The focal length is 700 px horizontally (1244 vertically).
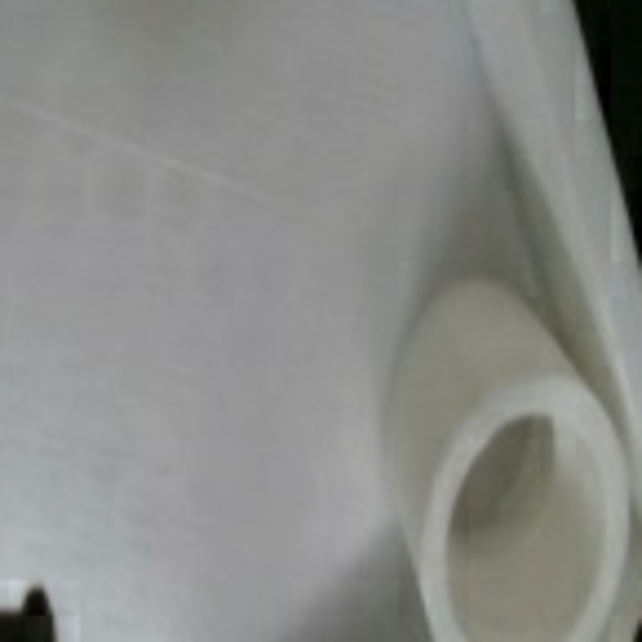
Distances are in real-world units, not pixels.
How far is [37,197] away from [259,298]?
0.124 ft

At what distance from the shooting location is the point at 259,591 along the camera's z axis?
0.13m

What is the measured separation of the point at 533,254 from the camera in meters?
0.13

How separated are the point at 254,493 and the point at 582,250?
2.40 inches

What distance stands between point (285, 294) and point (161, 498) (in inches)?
1.22

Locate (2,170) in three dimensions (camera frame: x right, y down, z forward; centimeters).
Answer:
(-5.1, -1.4, 11.1)

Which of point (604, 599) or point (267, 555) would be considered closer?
point (604, 599)

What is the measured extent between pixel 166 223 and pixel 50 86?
0.071ft

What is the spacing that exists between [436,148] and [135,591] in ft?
0.23

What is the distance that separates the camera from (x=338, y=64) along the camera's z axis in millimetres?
117

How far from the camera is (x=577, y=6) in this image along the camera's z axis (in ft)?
0.41

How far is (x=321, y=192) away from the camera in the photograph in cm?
12.0

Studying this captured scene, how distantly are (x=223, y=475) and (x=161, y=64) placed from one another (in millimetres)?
43

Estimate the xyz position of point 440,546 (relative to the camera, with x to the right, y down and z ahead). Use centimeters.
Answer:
(1.7, 1.9, 10.3)

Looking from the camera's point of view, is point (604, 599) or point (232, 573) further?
point (232, 573)

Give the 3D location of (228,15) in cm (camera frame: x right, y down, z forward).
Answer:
(-1.5, -2.8, 11.2)

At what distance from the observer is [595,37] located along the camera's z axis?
0.13 m

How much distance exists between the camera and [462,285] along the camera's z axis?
123 mm

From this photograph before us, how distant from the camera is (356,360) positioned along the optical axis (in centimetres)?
12.7

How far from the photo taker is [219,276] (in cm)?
12.0
